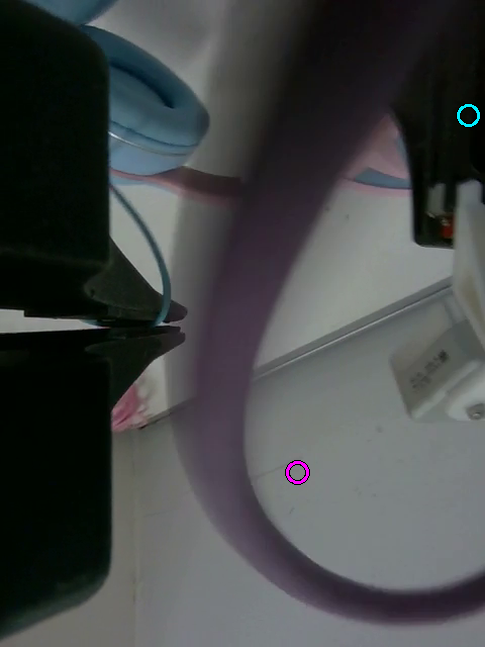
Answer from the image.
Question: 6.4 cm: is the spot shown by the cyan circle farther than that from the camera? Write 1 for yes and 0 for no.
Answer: 1

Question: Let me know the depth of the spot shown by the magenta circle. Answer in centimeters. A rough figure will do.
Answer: 60

